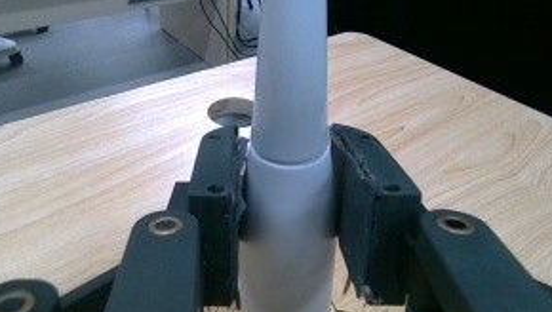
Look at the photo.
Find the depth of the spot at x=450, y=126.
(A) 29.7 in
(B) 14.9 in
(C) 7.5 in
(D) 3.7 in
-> B
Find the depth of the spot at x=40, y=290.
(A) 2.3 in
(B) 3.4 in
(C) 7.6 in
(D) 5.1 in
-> A
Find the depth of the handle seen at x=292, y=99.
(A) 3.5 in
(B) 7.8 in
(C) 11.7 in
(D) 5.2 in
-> A
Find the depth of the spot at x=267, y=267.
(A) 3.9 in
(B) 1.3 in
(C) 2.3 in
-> A
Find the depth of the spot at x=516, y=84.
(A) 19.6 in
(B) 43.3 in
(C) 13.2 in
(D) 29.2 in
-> B
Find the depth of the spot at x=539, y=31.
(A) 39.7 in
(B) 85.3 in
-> A
